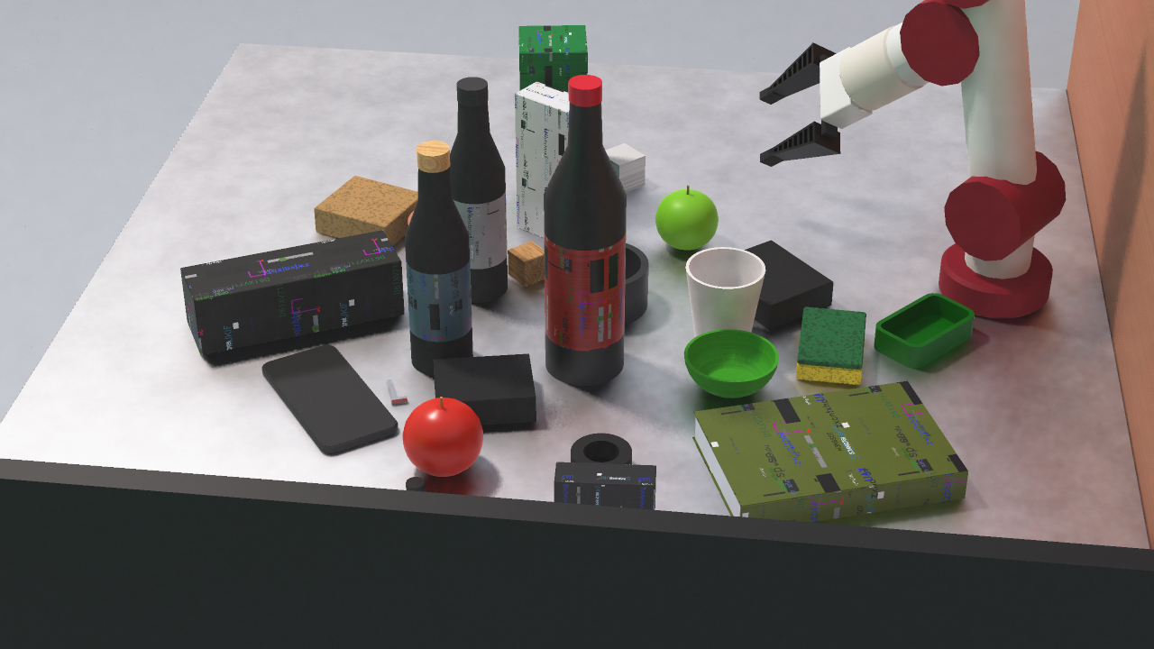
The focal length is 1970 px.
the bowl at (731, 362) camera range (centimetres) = 189
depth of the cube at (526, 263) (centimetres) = 201
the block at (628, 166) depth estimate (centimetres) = 217
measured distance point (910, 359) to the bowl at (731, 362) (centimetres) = 17
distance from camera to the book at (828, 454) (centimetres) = 173
